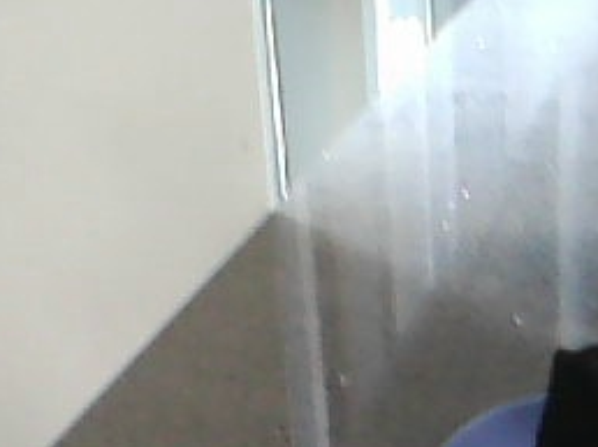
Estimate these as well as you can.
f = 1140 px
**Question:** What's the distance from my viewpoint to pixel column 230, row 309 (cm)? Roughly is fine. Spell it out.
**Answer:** Seventy-four centimetres

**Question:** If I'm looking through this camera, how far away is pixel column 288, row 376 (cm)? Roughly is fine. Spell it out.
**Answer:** Sixty-seven centimetres

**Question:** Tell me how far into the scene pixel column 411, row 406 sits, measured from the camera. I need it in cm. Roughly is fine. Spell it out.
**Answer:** Sixty-four centimetres

